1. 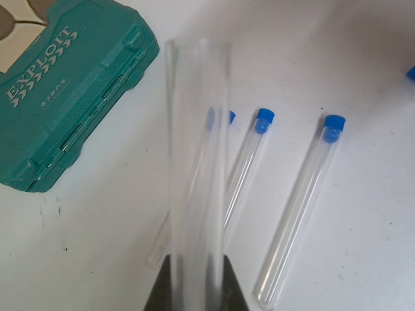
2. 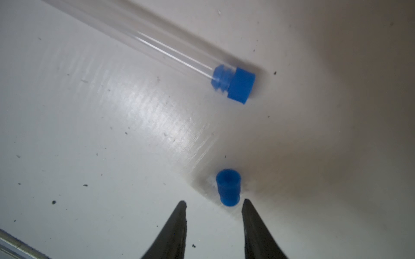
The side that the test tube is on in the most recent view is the left.
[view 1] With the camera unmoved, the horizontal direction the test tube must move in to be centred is left.
